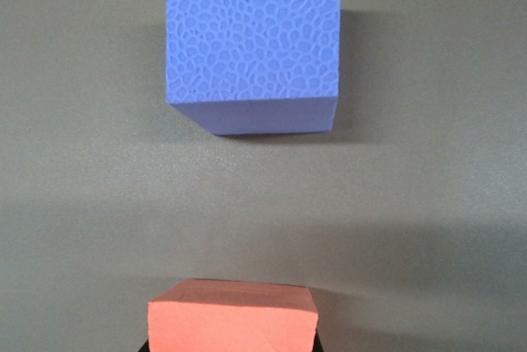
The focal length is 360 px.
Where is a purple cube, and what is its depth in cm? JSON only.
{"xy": [252, 61], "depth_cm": 12.1}
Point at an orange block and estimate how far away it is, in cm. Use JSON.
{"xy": [230, 344], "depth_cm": 12.9}
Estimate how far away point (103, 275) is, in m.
0.198
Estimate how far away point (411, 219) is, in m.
0.172
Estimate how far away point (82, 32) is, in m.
0.193
